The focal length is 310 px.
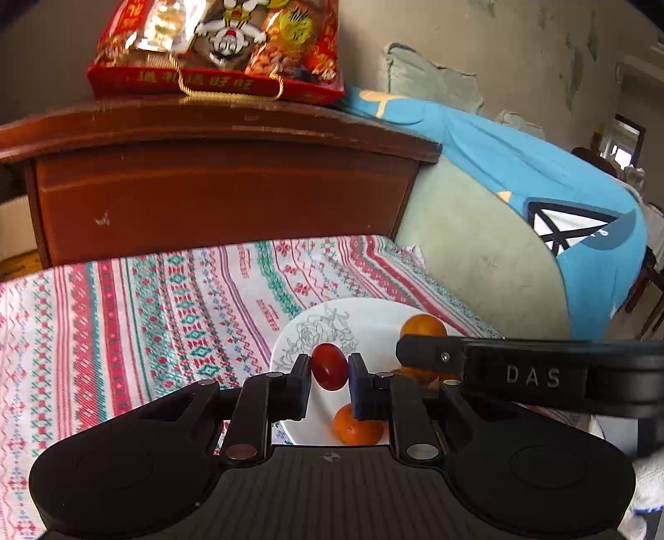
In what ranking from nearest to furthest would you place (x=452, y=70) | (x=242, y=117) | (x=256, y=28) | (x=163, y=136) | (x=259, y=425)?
(x=259, y=425) → (x=163, y=136) → (x=242, y=117) → (x=256, y=28) → (x=452, y=70)

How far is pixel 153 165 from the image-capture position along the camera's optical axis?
21.0cm

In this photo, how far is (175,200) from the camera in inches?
9.49

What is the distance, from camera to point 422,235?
433 millimetres

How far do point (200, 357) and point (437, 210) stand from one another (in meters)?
0.35

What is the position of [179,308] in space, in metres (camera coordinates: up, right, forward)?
(-0.019, -0.132, 0.241)

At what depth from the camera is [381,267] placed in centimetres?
38.8

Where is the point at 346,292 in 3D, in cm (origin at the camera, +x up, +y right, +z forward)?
(-0.6, 1.4, 32.9)

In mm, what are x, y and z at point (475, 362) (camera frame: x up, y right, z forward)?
(-29, 54, 106)

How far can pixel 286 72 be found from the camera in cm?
38.5

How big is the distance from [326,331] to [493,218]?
9.77 inches

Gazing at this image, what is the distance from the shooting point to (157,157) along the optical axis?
207 mm

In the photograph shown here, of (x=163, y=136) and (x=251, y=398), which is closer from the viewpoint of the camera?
(x=251, y=398)

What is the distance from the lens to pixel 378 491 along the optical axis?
49 mm

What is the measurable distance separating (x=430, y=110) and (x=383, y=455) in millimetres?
455

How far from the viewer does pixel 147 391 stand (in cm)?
17.4

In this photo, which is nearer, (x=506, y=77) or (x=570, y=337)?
(x=570, y=337)

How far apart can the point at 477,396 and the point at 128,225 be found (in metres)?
0.28

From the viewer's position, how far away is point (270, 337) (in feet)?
0.82

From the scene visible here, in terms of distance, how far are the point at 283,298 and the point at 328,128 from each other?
171 mm

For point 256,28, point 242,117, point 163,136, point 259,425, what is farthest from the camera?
point 256,28

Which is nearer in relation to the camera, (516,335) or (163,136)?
(163,136)

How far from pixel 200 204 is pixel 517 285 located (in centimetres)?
35.6
